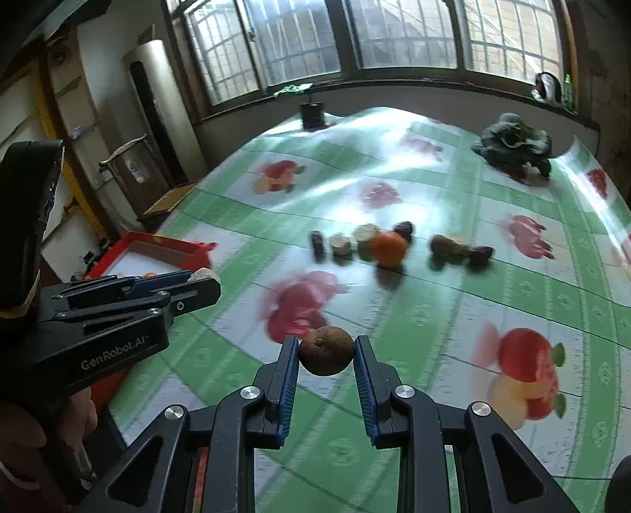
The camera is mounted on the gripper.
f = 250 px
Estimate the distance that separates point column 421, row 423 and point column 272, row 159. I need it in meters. 0.486 m.
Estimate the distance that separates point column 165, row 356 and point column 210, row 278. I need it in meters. 0.135 m.
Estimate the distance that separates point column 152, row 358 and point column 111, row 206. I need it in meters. 2.028 m.
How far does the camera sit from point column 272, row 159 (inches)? 18.3 in.
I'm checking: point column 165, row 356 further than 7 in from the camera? Yes.
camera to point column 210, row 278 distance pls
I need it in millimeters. 162 mm.
